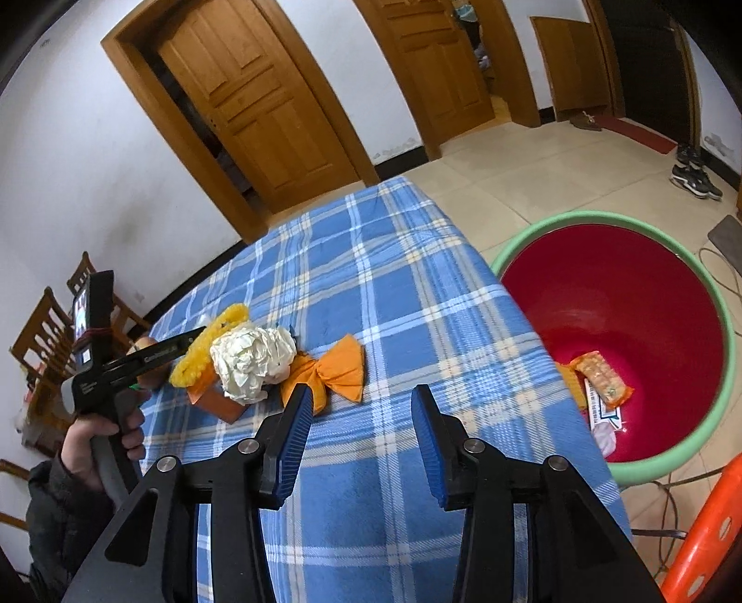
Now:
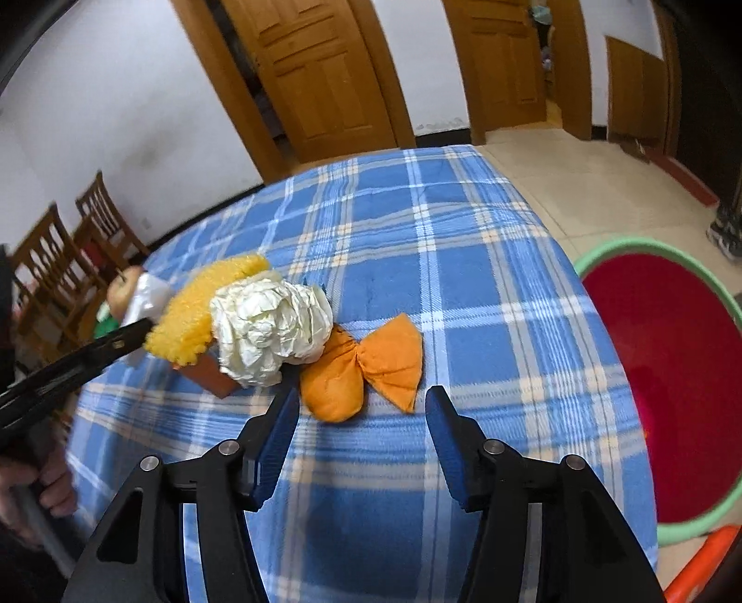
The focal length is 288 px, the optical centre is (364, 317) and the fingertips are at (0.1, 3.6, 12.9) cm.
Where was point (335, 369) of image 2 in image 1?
[300, 380]
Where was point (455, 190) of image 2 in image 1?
[385, 224]
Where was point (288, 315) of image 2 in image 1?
[261, 349]
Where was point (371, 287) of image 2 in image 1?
[326, 320]
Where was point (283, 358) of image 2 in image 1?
[262, 378]
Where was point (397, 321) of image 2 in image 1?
[344, 340]
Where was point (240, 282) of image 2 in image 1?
[228, 333]
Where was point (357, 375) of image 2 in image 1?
[317, 382]
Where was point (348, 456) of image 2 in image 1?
[321, 442]
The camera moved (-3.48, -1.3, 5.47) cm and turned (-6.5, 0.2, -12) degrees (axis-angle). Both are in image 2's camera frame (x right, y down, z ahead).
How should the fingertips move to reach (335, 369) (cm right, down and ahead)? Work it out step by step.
Match in image 1: (300, 380)
Lens distortion: small
Without the rotation = (300, 380) rotated by (6.5, -0.2, 12) degrees = (292, 332)
Shift in x = 292 - 335 = -43 px
Pixels from centre = 292 - 364 = -72 px
Depth = (focal length * move right - pixels from centre * move ahead) / shift = (288 * (-3.48) - (-72) * 5.47) / (-43) = (-1002.24 - (-393.84)) / (-43) = -608.4 / (-43) = 14.1 cm
Right of the camera = (x - centre x) * depth / focal length = (335 - 364) * 14.1 / 288 = -1.4 cm
Down from the camera = (y - centre y) * depth / focal length = (369 - 317) * 14.1 / 288 = 2.5 cm
From the fingertips = (right, down, depth) - fingertips = (-1.4, 2.5, 14.1) - (0.1, 3.6, 12.9) = (-1.5, -1.1, 1.2) cm
Between the fingers? maybe
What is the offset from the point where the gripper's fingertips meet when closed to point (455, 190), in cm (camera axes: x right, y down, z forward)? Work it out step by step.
Match in image 1: (385, 224)
Lens distortion: too large to triangulate
Depth by eye: about 22.9 cm
Right of the camera: about 8.1 cm
Down from the camera: about -11.3 cm
From the fingertips = (right, down, depth) - fingertips = (8.1, -11.3, 22.9) - (0.1, 3.6, 12.9) = (8.0, -14.9, 10.0) cm
Between the fingers? no
